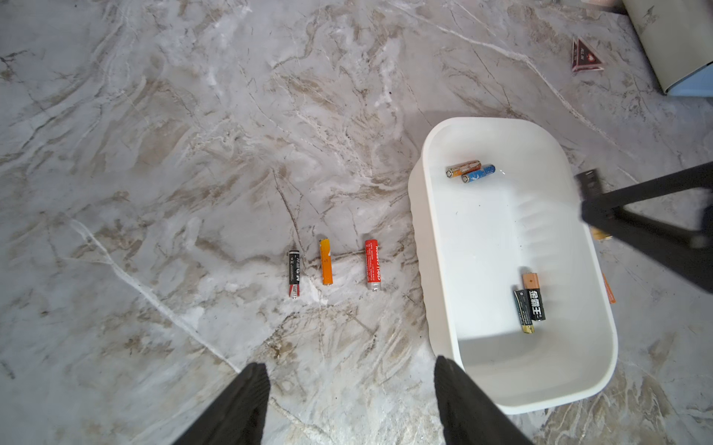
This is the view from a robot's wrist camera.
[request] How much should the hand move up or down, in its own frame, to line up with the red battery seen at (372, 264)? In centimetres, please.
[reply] down by 5.3 centimetres
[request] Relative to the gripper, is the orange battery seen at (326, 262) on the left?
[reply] yes
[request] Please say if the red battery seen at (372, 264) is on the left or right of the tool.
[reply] right
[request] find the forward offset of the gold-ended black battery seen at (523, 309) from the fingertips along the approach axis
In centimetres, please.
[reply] 14.6 centimetres
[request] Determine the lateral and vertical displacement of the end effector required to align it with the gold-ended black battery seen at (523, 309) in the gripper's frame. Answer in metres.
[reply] right by 0.188 metres / down by 0.108 metres
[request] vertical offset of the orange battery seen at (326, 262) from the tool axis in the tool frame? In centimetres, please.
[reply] down by 4.8 centimetres
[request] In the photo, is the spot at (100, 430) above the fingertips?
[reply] no
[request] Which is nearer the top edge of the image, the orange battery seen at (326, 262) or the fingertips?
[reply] the orange battery seen at (326, 262)
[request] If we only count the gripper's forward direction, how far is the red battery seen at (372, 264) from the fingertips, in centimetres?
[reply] 14.7 centimetres
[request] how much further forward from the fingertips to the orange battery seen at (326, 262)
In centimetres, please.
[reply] 14.4 centimetres
